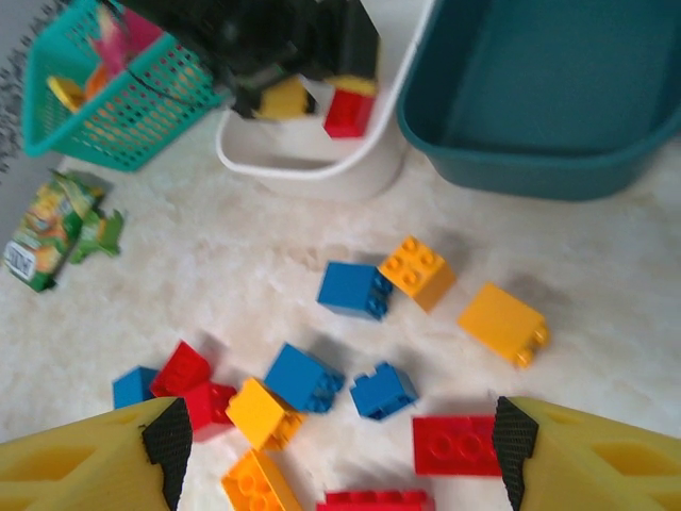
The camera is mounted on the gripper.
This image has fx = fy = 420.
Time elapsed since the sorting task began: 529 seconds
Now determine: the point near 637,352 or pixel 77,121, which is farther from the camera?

Pixel 77,121

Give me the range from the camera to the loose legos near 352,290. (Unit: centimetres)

28.5 centimeters

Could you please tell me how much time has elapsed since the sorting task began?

529 seconds have elapsed since the sorting task began.

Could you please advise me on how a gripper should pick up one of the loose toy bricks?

Grip the brick gently on two opposite flat sides and lift it straight up so it doesn't slip or bump its neighbours.

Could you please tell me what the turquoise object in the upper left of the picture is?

It is a plastic basket with some colourful items inside.

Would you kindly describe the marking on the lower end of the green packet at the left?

It has a black-and-white barcode printed on it.

